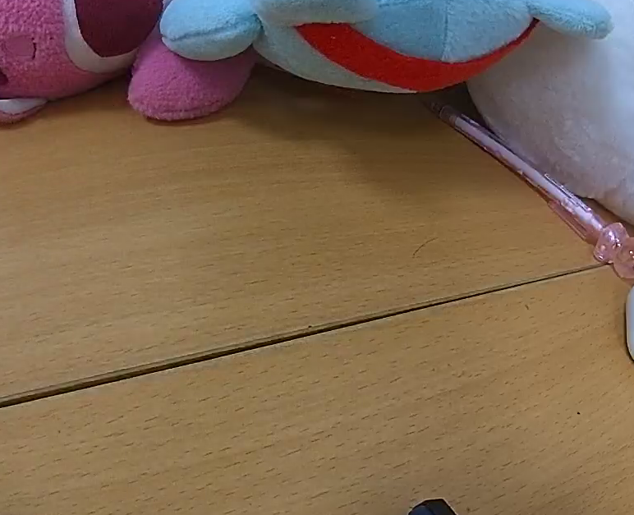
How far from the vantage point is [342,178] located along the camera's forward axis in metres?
0.207

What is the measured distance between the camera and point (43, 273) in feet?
0.470

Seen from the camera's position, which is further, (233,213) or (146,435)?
(233,213)

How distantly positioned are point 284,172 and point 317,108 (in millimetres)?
65

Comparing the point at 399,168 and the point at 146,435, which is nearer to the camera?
the point at 146,435

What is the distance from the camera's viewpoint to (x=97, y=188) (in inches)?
6.98

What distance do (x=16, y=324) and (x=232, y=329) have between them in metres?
0.065

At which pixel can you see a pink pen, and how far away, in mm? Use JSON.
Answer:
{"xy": [546, 184], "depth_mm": 238}

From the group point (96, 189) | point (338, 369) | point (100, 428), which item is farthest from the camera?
point (96, 189)

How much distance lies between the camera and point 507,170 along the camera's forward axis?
0.822 ft

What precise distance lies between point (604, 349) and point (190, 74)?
204mm

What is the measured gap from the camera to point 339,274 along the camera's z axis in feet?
0.548

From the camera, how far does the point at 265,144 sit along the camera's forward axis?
21.6 cm

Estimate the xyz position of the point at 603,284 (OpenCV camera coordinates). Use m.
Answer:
(0.132, 0.005, 0.204)

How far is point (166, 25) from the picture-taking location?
19.6 cm

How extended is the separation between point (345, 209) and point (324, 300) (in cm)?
4.8

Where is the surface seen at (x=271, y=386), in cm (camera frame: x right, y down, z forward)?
(-1.2, 3.4, 13.2)

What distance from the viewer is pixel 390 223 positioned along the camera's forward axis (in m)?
0.192
